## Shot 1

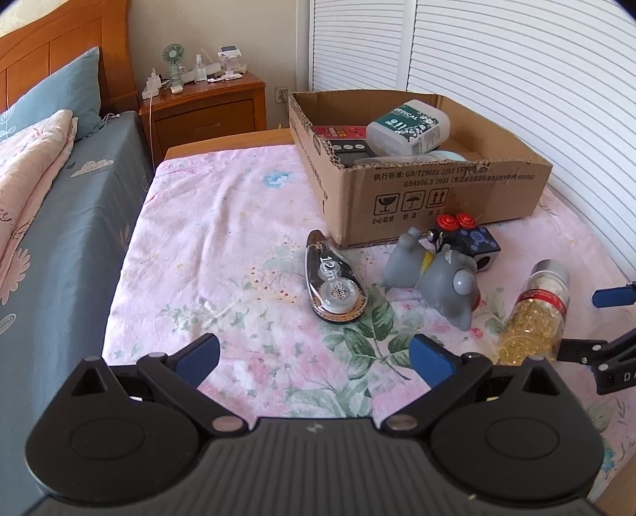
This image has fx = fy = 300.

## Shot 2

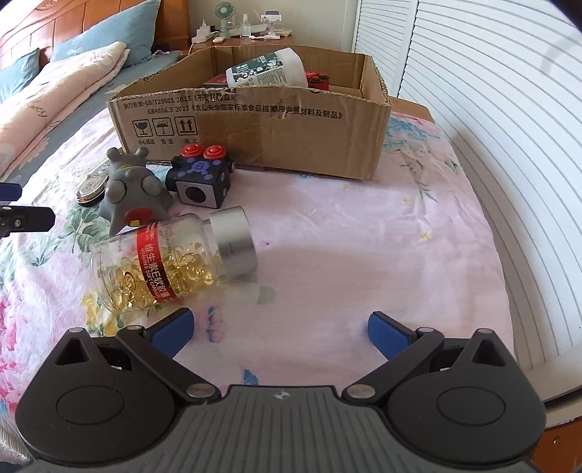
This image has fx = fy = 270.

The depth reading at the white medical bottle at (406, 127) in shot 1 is 11.2 in.
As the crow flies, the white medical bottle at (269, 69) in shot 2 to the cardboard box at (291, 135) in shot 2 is 4.4 in.
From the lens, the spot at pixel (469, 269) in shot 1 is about 7.1 in away.
